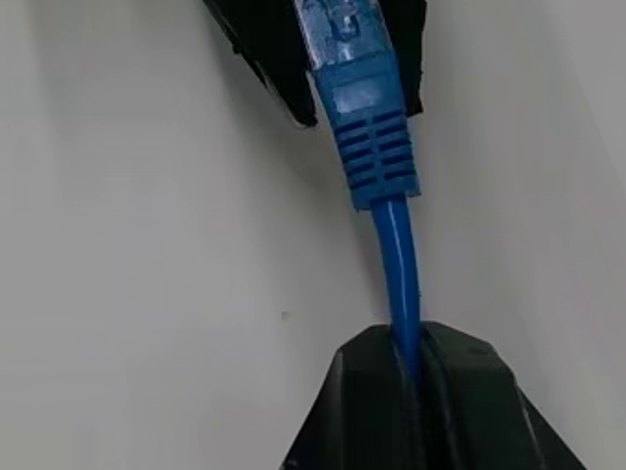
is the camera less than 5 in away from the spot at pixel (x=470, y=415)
yes
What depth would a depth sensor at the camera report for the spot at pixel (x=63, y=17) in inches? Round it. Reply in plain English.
The range from the camera to the spot at pixel (x=63, y=17) is 7 in.
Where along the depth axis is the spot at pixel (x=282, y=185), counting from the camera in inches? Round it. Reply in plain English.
The camera depth at the spot at pixel (x=282, y=185) is 6 in.
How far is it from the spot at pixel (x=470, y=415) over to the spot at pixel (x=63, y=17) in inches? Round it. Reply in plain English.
The spot at pixel (x=63, y=17) lies at a distance from the spot at pixel (x=470, y=415) of about 5 in.
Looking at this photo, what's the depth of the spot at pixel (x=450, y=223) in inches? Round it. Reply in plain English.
From where the picture was taken, the spot at pixel (x=450, y=223) is about 6 in away.
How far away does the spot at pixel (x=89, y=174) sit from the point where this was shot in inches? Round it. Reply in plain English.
The depth of the spot at pixel (x=89, y=174) is 6 in.
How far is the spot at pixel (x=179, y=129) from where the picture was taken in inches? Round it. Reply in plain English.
The camera depth at the spot at pixel (x=179, y=129) is 6 in.
